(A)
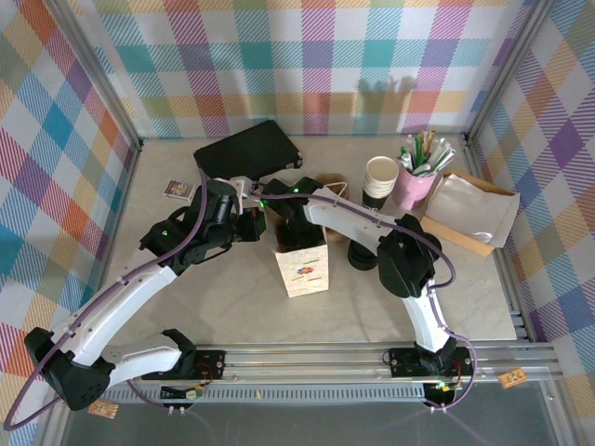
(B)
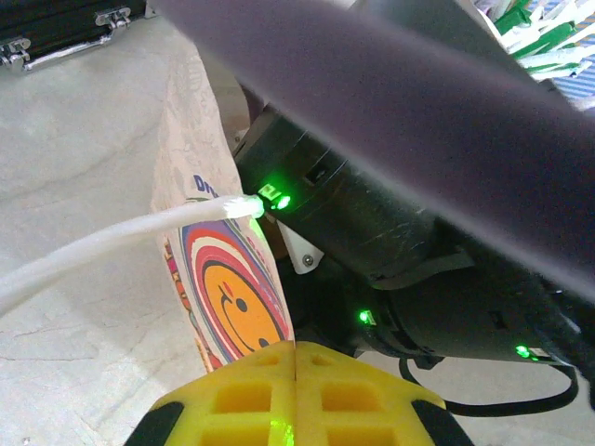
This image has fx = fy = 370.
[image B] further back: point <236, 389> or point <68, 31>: Point <68, 31>.
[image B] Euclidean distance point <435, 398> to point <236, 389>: 3.7cm.
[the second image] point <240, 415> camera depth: 6.0cm.
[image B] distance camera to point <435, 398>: 6.4cm.
